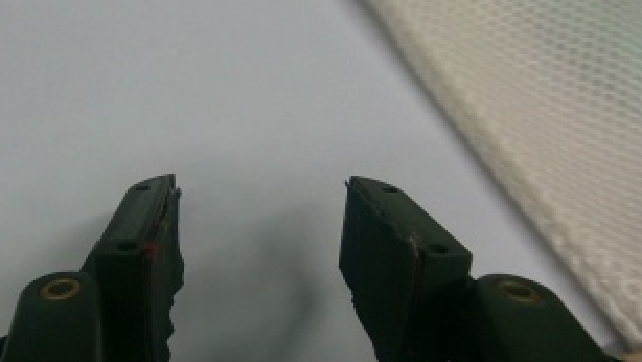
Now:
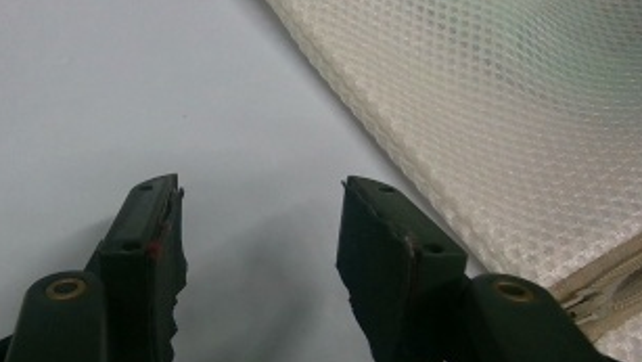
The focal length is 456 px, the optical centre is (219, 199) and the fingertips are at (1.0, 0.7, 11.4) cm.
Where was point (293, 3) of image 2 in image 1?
[405, 12]
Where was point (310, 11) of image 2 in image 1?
[422, 21]
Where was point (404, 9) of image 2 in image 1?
[522, 26]
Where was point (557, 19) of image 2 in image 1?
out of view
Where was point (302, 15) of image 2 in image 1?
[413, 25]
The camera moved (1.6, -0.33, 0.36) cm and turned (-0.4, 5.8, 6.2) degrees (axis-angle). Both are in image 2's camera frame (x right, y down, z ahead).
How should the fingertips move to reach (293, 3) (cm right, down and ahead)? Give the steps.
Same point in image 1: (405, 12)
Lens distortion: small
Corrected for the turn = (405, 12) rotated by (0.4, -5.8, -6.2) degrees = (333, -2)
Disparity in x = 333 - 293 = 40 px
Pixels from centre = 333 - 219 = 114 px
Depth = (focal length * move right - pixels from centre * move ahead) / disparity = (456 * 1.6 - 114 * 0.36) / 40 = (729.6 - 41.04) / 40 = 688.56 / 40 = 17.2 cm
Right of the camera = (x - centre x) * depth / focal length = (293 - 219) * 17.2 / 456 = 2.8 cm
Down from the camera = (y - centre y) * depth / focal length = (3 - 199) * 17.2 / 456 = -7.4 cm
From the fingertips = (right, down, depth) - fingertips = (2.8, -7.4, 17.2) - (1.0, 0.7, 11.4) = (1.8, -8.1, 5.8) cm
Between the fingers? no
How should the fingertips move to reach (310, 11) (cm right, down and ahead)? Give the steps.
Same point in image 1: (422, 21)
Lens distortion: small
Corrected for the turn = (422, 21) rotated by (0.4, -5.8, -6.2) degrees = (350, 6)
Disparity in x = 350 - 310 = 40 px
Pixels from centre = 350 - 219 = 131 px
Depth = (focal length * move right - pixels from centre * move ahead) / disparity = (456 * 1.6 - 131 * 0.36) / 40 = (729.6 - 47.16) / 40 = 682.44 / 40 = 17.1 cm
Right of the camera = (x - centre x) * depth / focal length = (310 - 219) * 17.1 / 456 = 3.4 cm
Down from the camera = (y - centre y) * depth / focal length = (11 - 199) * 17.1 / 456 = -7.1 cm
From the fingertips = (right, down, depth) - fingertips = (3.4, -7.1, 17.1) - (1.0, 0.7, 11.4) = (2.4, -7.8, 5.7) cm
Between the fingers? no
